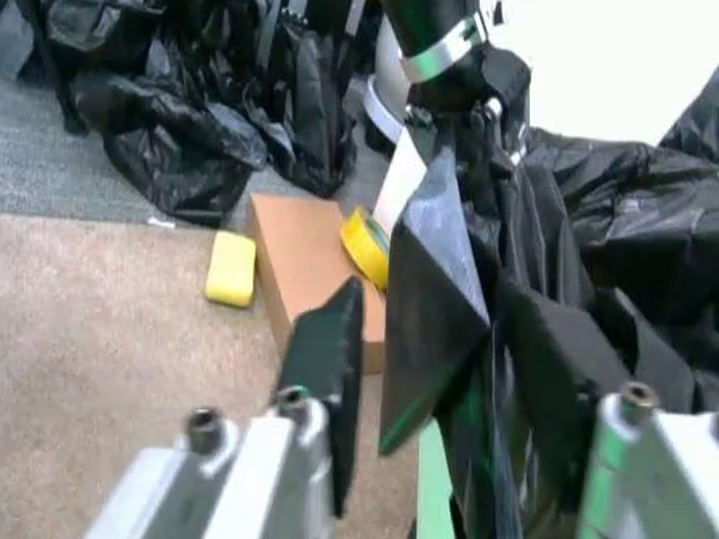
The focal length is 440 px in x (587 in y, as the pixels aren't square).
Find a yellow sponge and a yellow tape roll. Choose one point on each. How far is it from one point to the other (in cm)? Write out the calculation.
Yellow sponge: at (234, 253), depth ≈ 70.0 cm
Yellow tape roll: at (364, 239), depth ≈ 76.0 cm
Difference in the image plane ≈ 20.6 cm
Depth difference = 76.0 − 70.0 = 6.0 cm
Total distance = √(difference in the image plane² + depth difference²) = √(20.6² + 6.0²) = 21.5 cm
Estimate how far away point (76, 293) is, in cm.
57.2
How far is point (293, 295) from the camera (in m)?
0.670
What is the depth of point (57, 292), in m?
0.562
